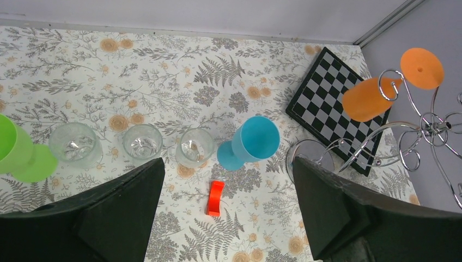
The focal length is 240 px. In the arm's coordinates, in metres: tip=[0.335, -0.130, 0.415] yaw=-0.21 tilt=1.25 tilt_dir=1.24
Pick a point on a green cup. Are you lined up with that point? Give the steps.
Green cup: pixel (28, 158)
Going straight down, the gripper lands at: (168, 203)
Offset right in the image ≈ -0.228 m
Offset up in the image ≈ 0.056 m
Image right, in the arm's axes = (cos(yaw), sin(yaw)) = (cos(-0.21), sin(-0.21)) = (0.978, -0.208)
Image up, in the arm's axes = (-sin(yaw), cos(yaw)) = (0.208, 0.978)
Move = offset right · image right + offset up · image up = -0.228 · (0.978, -0.208) + 0.056 · (0.208, 0.978) = (-0.211, 0.102) m
Goal = tip + move = (0.335, -0.130) + (-0.211, 0.102) = (0.124, -0.028) m
Distance to move = √((-0.211)² + 0.102²) = 0.234 m
Lined up (within 0.02 m)? 0.234 ≥ 0.02, so no
